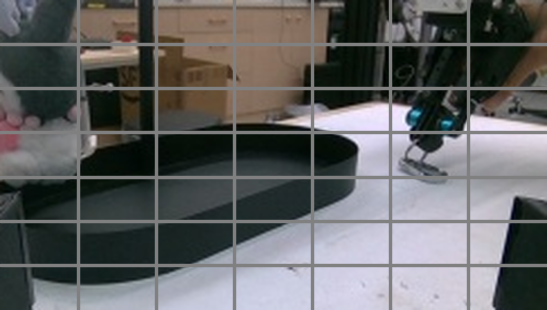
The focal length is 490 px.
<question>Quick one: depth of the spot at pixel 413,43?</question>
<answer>Roughly 371.0 cm.</answer>
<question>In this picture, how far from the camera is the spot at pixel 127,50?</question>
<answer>Its depth is about 181.5 cm.</answer>
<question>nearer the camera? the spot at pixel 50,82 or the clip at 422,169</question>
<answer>The spot at pixel 50,82 is closer.</answer>
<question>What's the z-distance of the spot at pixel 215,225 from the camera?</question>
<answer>The camera is 27.9 cm from the spot at pixel 215,225.</answer>
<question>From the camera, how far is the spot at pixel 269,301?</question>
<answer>Close to 23.8 cm.</answer>
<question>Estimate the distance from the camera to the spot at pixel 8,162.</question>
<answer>The camera is 28.1 cm from the spot at pixel 8,162.</answer>
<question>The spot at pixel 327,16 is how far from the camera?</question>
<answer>The depth is 367.6 cm.</answer>
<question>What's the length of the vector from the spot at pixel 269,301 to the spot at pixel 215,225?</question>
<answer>Just about 6.0 cm.</answer>
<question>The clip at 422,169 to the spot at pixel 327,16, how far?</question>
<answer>I get 340.1 cm.</answer>
